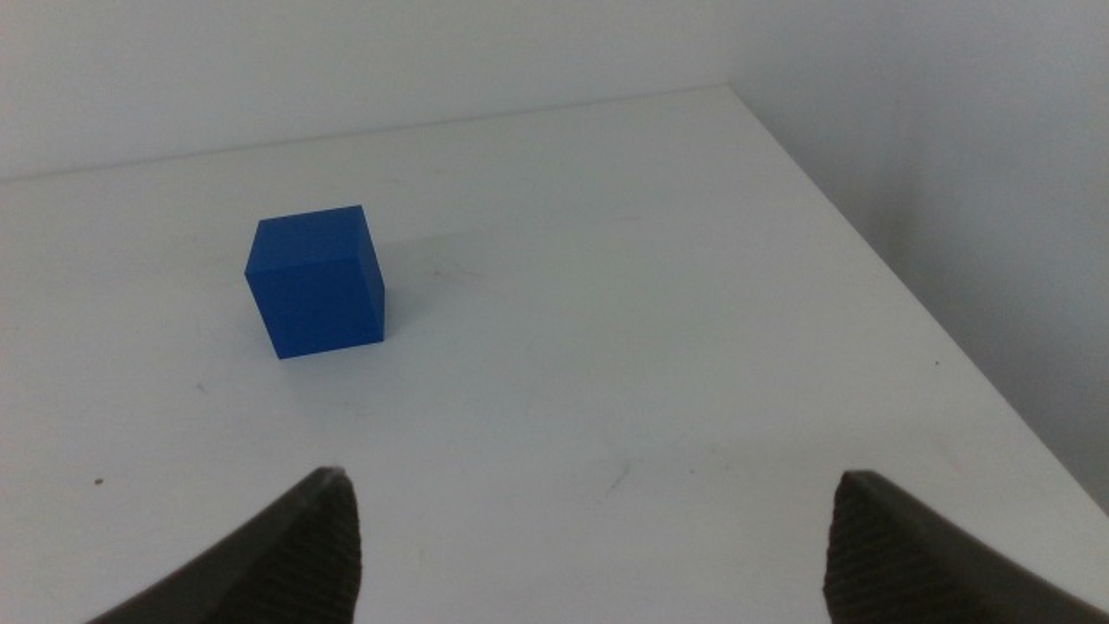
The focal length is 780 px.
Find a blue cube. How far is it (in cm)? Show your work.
Position in the image: (316, 279)
Edges: (303, 214), (327, 351)
Size in pixels = √((327 - 303)² + (351 - 214)²) = 139 px
Physical size ≈ 6.9 cm
Distance from the camera = focal length · physical size / size in pixels = 780 · 6.9 / 139 = 38.7 cm
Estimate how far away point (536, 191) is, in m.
0.509
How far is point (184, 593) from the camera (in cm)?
8.0
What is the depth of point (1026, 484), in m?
0.282
